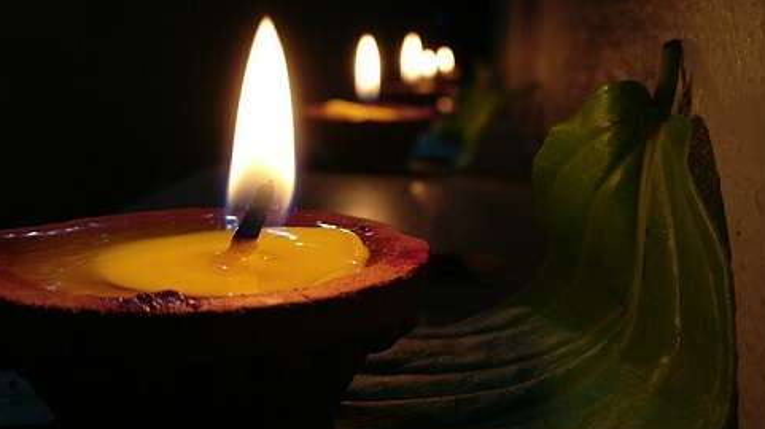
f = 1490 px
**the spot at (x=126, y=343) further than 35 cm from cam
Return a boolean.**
false

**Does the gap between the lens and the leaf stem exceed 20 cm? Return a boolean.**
true

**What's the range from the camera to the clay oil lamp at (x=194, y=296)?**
19.6 cm

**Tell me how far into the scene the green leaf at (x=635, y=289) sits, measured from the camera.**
23.7 cm

